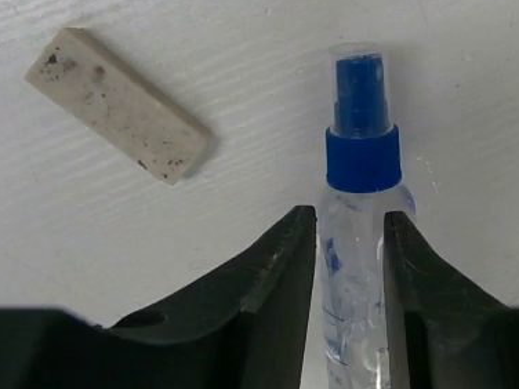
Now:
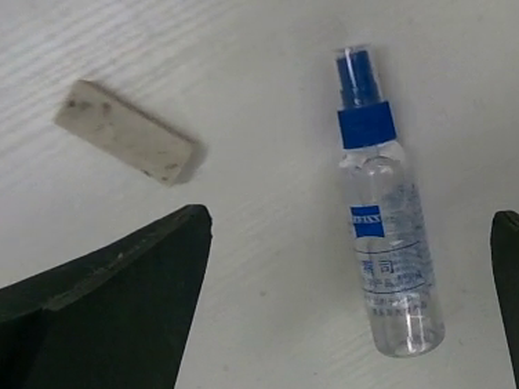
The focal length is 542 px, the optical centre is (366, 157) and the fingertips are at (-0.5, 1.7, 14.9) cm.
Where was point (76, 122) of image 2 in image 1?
[56, 84]
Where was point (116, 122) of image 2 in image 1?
[111, 93]
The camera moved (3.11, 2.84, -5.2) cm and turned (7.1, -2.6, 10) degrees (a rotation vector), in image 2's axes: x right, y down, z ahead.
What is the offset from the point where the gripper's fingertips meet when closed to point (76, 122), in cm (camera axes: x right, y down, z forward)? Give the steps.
Match in image 1: (56, 84)
Lens distortion: small
Corrected for the turn = (56, 84) rotated by (-7.1, 2.6, -10) degrees = (87, 203)
Shift in y = 203 - 122 = 81 px
Pixels from centre = 203 - 157 = 46 px
Depth = (focal length * move down - pixels from centre * move ahead) / shift = (542 * 2.84 - 46 * (-5.2)) / 81 = (1539.28 - (-239.2)) / 81 = 1778.48 / 81 = 22.0 cm
Right of the camera: about -11.9 cm
Down from the camera: about -1.5 cm
From the fingertips = (right, down, depth) - fingertips = (-11.9, -1.5, 22.0) - (-0.5, 1.7, 14.9) = (-11.4, -3.2, 7.1) cm
Would closing now pinch that exact spot? no
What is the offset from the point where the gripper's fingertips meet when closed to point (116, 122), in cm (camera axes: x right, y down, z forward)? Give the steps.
Match in image 1: (111, 93)
Lens distortion: small
Corrected for the turn = (111, 93) rotated by (-7.1, 2.6, -10) degrees = (140, 203)
Shift in y = 203 - 122 = 81 px
Pixels from centre = 203 - 157 = 46 px
Depth = (focal length * move down - pixels from centre * move ahead) / shift = (542 * 2.84 - 46 * (-5.2)) / 81 = (1539.28 - (-239.2)) / 81 = 1778.48 / 81 = 22.0 cm
Right of the camera = (x - centre x) * depth / focal length = (116 - 366) * 22.0 / 542 = -10.1 cm
Down from the camera = (y - centre y) * depth / focal length = (122 - 157) * 22.0 / 542 = -1.4 cm
From the fingertips = (right, down, depth) - fingertips = (-10.1, -1.4, 22.0) - (-0.5, 1.7, 14.9) = (-9.6, -3.1, 7.1) cm
Would closing now pinch that exact spot? no
